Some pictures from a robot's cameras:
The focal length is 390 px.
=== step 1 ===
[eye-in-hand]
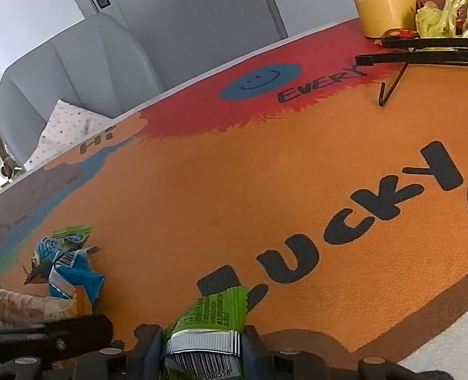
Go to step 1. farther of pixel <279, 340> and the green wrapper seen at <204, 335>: Pixel <279, 340>.
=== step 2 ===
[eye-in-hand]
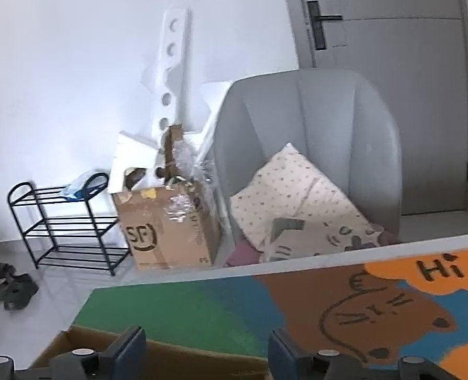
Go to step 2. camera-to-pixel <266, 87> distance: 1031 millimetres.
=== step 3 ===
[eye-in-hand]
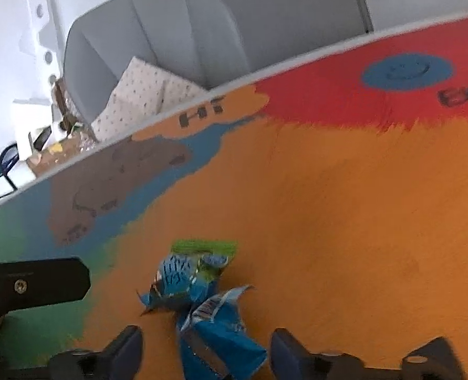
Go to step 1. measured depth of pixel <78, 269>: 218 millimetres.
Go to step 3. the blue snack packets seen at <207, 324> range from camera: 132 millimetres.
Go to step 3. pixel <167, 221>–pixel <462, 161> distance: 212 millimetres.
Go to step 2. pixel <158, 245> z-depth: 1802 millimetres.
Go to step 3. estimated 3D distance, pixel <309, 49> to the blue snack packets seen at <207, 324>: 1941 millimetres.
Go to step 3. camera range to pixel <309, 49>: 1874 millimetres.
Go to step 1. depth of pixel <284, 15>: 1827 millimetres.
